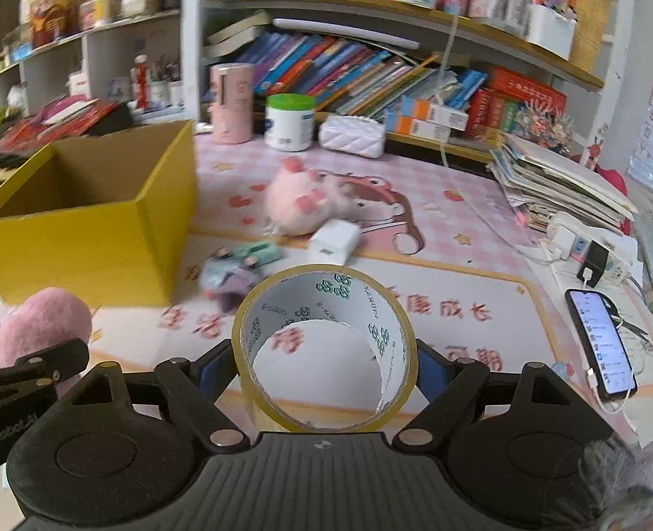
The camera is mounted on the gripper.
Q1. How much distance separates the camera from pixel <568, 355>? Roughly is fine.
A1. Roughly 29 centimeters.

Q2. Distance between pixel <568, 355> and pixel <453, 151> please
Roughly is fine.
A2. Roughly 50 centimeters.

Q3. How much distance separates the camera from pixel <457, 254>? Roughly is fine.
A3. Roughly 40 centimeters.

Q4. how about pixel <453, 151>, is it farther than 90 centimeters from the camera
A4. No.

